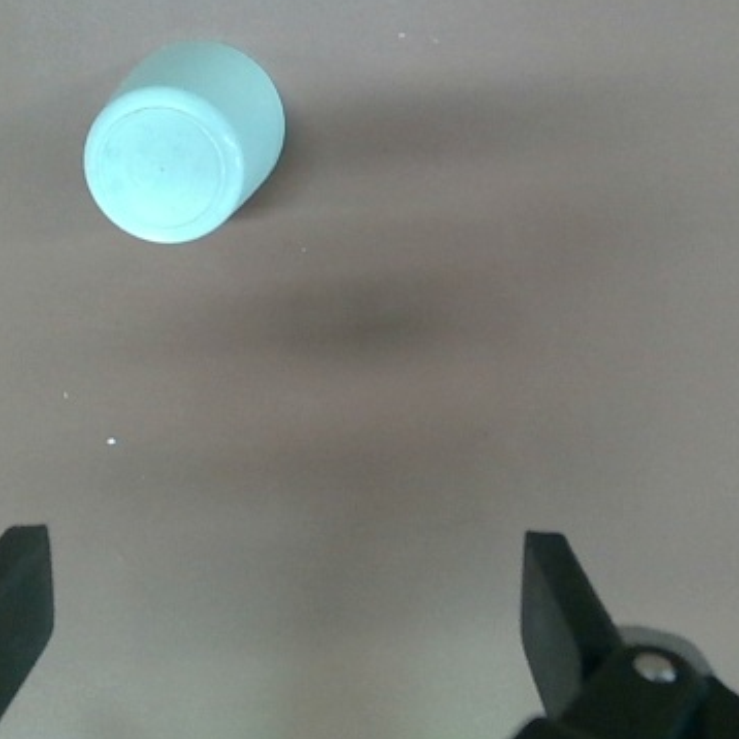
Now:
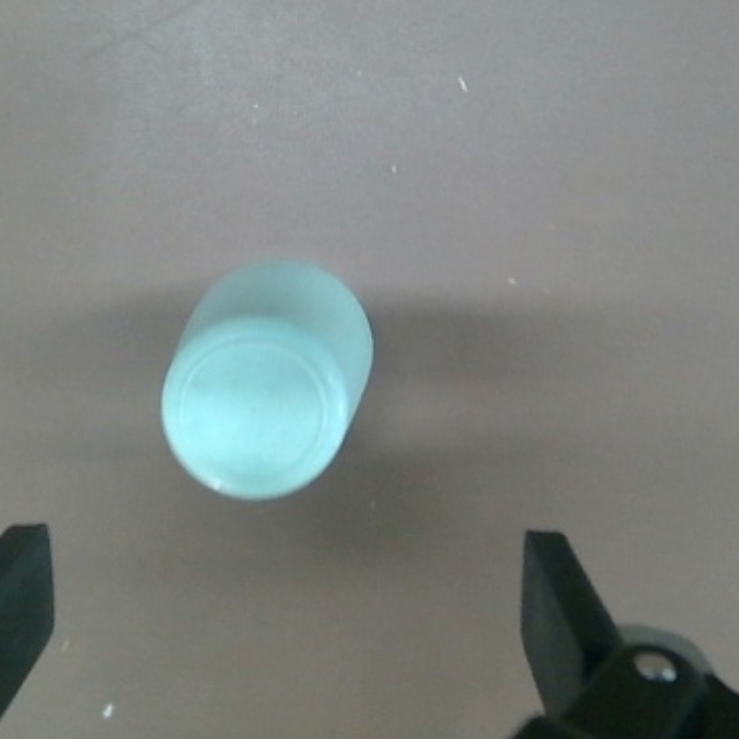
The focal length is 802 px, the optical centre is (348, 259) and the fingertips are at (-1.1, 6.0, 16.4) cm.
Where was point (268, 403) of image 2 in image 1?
[173, 162]
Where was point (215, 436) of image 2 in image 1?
[133, 194]
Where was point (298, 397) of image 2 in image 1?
[198, 154]
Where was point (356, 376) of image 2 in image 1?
[256, 136]
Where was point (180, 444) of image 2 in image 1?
[104, 204]
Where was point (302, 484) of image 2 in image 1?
[213, 227]
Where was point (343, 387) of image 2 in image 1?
[237, 142]
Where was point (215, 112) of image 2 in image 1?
out of view
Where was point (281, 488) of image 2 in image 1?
[196, 233]
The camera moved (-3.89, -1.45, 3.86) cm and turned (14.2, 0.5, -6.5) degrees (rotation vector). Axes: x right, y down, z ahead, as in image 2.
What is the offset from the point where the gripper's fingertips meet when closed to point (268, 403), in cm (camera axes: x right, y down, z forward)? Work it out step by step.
In image 1: (173, 162)
Lens distortion: small
Without the rotation = (173, 162) rotated by (-14.2, -0.5, 6.5) degrees = (167, 342)
Shift in x = 167 - 268 = -101 px
Pixels from centre = 167 - 348 = -181 px
Depth = (focal length * move right - pixels from centre * move ahead) / shift = (802 * (-3.89) - (-181) * 3.86) / (-101) = (-3119.78 - (-698.66)) / (-101) = -2421.12 / (-101) = 24.0 cm
Right of the camera = (x - centre x) * depth / focal length = (268 - 348) * 24.0 / 802 = -2.4 cm
Down from the camera = (y - centre y) * depth / focal length = (403 - 259) * 24.0 / 802 = 4.3 cm
From the fingertips = (right, down, depth) - fingertips = (-2.4, 4.3, 24.0) - (-1.1, 6.0, 16.4) = (-1.3, -1.7, 7.6) cm
Between the fingers? no
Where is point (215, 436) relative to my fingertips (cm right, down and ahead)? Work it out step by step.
In image 1: (133, 194)
Lens distortion: small
Without the rotation = (133, 194) rotated by (-14.2, -0.5, 6.5) degrees = (121, 369)
Shift in x = 121 - 215 = -94 px
Pixels from centre = 121 - 348 = -227 px
Depth = (focal length * move right - pixels from centre * move ahead) / shift = (802 * (-3.89) - (-227) * 3.86) / (-94) = (-3119.78 - (-876.22)) / (-94) = -2243.56 / (-94) = 23.9 cm
Right of the camera = (x - centre x) * depth / focal length = (215 - 348) * 23.9 / 802 = -4.0 cm
Down from the camera = (y - centre y) * depth / focal length = (436 - 259) * 23.9 / 802 = 5.3 cm
From the fingertips = (right, down, depth) - fingertips = (-4.0, 5.3, 23.9) - (-1.1, 6.0, 16.4) = (-2.9, -0.7, 7.5) cm
Between the fingers? no
